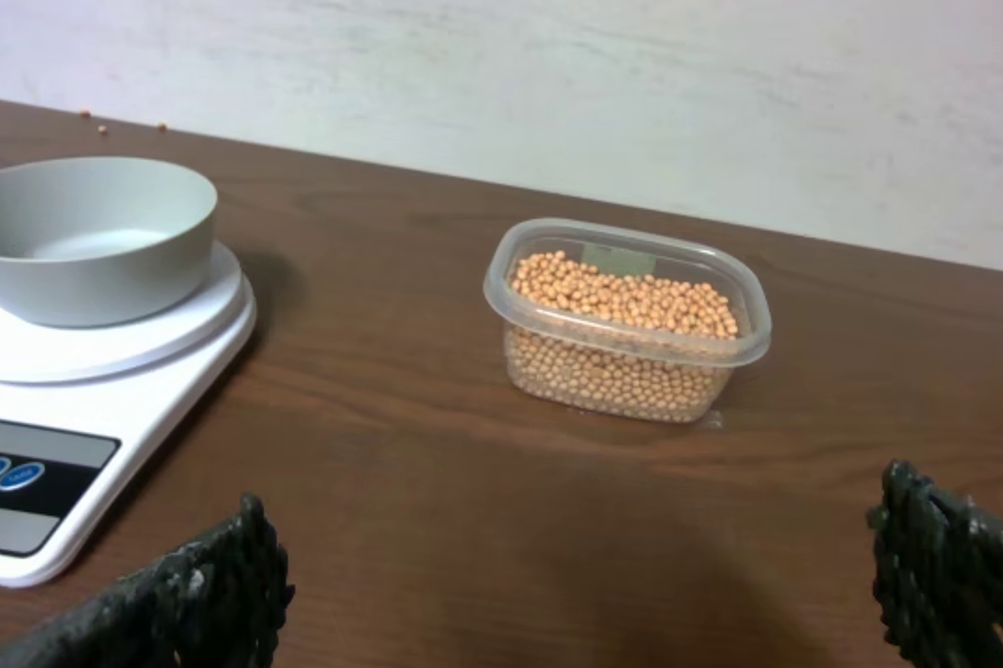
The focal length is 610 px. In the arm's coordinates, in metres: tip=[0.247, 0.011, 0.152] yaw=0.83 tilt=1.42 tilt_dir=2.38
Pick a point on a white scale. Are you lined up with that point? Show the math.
White scale: at (86, 392)
Spot straight below the gripper: below the image
Error right in the image ≈ -0.207 m
Error up in the image ≈ 0.158 m
Image right, in the arm's axes = (cos(yaw), sin(yaw)) = (cos(0.83), sin(0.83)) = (0.675, 0.738)
Image up, in the arm's axes = (-sin(yaw), cos(yaw)) = (-0.738, 0.675)
Move = error right · image right + error up · image up = -0.207 · (0.675, 0.738) + 0.158 · (-0.738, 0.675) = (-0.256, -0.046) m
Target = tip + move = (0.247, 0.011) + (-0.256, -0.046) = (-0.009, -0.035) m
Distance to move = √((-0.256)² + (-0.046)²) = 0.260 m
Lined up (within 0.02 m)? 0.260 ≥ 0.02, so no
